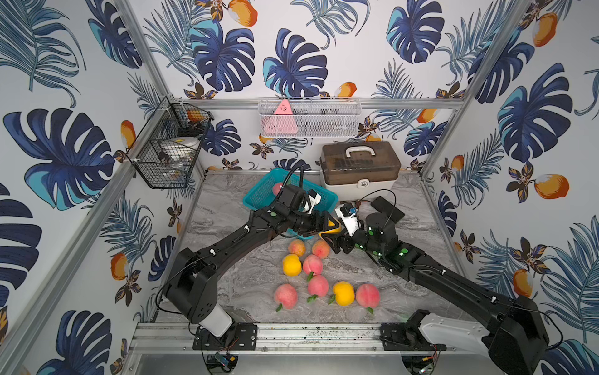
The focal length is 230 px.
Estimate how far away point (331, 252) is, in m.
0.948
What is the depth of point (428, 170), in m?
1.216
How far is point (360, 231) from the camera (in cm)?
68.6
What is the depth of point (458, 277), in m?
0.499
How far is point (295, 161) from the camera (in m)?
1.235
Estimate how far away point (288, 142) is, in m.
1.140
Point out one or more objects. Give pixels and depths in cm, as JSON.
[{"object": "pink peach", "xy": [368, 296], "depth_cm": 78.0}, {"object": "brown lidded storage box", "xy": [360, 170], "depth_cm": 96.3}, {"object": "yellow peach", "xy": [292, 266], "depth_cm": 85.8}, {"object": "black phone", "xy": [380, 203], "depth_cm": 109.0}, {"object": "yellow peach front", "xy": [344, 292], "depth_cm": 80.2}, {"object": "pink triangle card", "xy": [280, 126], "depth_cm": 90.4}]
